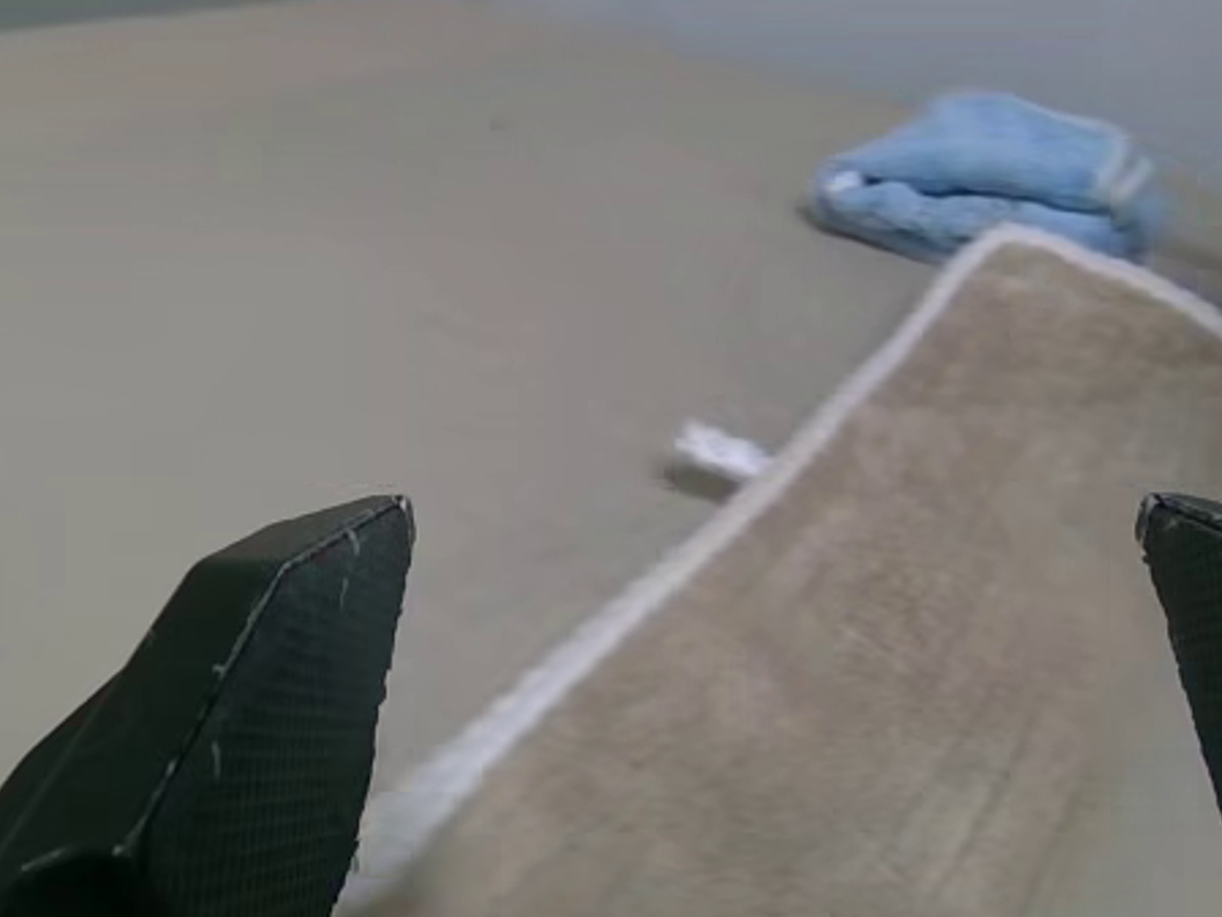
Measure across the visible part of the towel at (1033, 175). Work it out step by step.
Physical span: about 16.3 cm
Edge pixels: (820, 178), (1152, 174)
Span in the image = sqrt((1152 - 820)^2 + (178 - 174)^2) = 332 px
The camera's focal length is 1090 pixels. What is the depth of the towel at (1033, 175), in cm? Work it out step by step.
Distance = focal length * physical span / span in the image = 1090 * 16.3 / 332 = 53.5 cm
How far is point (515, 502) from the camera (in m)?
0.297
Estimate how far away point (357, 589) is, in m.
0.090
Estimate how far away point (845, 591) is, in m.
0.269
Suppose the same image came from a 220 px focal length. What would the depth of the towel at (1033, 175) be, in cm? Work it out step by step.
Distance = focal length * physical span / span in the image = 220 * 16.3 / 332 = 10.8 cm
